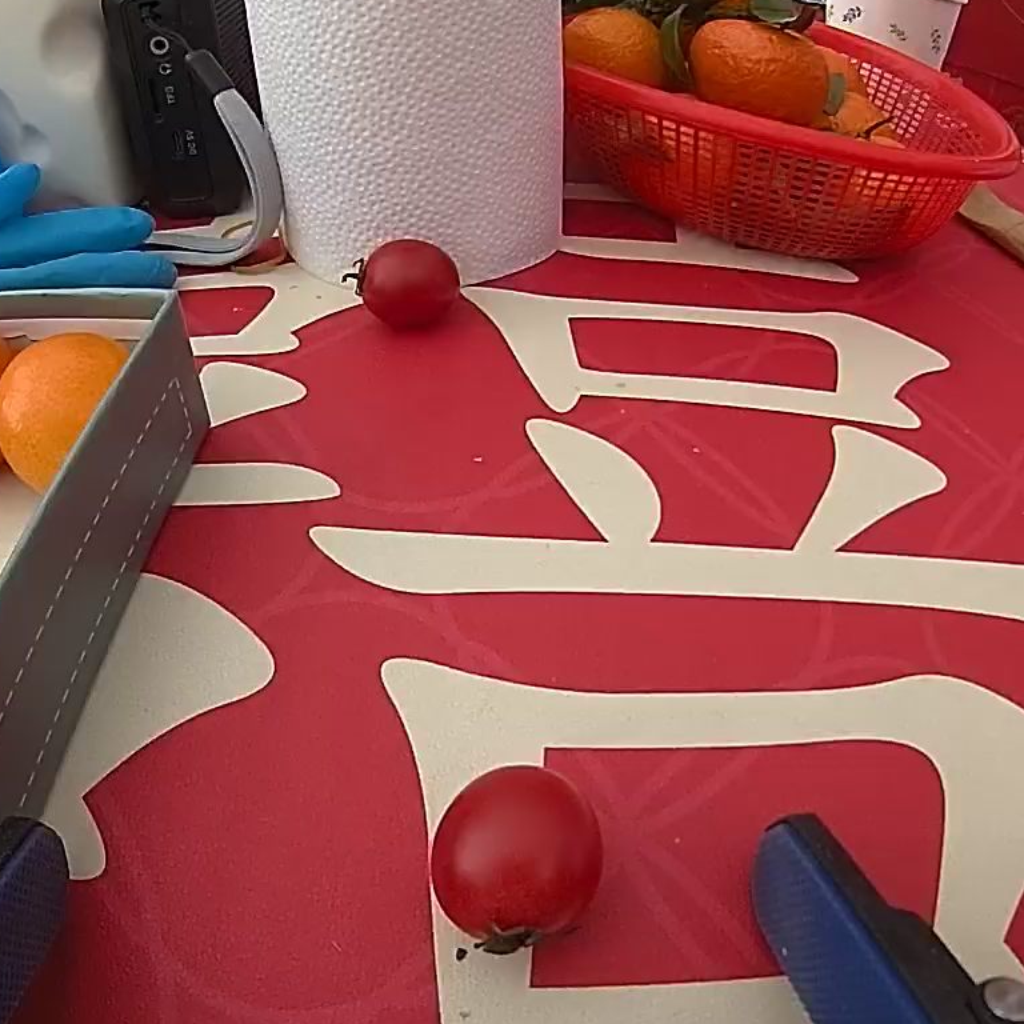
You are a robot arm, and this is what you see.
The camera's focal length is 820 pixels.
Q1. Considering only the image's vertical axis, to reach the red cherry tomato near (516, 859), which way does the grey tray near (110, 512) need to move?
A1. Down.

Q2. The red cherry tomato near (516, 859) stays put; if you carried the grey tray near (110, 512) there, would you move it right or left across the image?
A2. Right.

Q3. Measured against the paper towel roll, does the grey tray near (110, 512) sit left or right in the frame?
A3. Left.

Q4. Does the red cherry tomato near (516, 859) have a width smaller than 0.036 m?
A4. Yes.

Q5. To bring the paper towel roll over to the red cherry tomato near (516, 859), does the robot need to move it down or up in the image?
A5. Down.

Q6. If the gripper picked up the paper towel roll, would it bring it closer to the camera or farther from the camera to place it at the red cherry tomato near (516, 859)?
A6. Closer.

